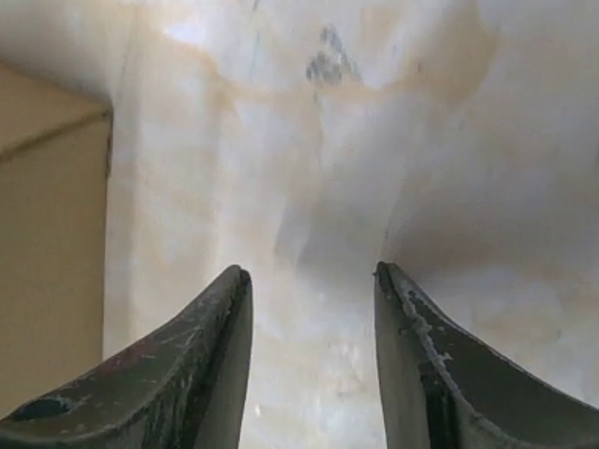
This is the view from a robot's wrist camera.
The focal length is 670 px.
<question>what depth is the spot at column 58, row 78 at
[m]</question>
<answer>0.169m.</answer>
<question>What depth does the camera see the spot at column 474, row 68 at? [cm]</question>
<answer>12.1cm.</answer>
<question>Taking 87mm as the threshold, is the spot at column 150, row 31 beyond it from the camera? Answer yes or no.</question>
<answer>Yes.</answer>
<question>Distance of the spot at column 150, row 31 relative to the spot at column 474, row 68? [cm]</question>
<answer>7.3cm.</answer>
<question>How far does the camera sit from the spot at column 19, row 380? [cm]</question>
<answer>17.3cm.</answer>
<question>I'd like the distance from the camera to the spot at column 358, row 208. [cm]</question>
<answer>14.6cm.</answer>
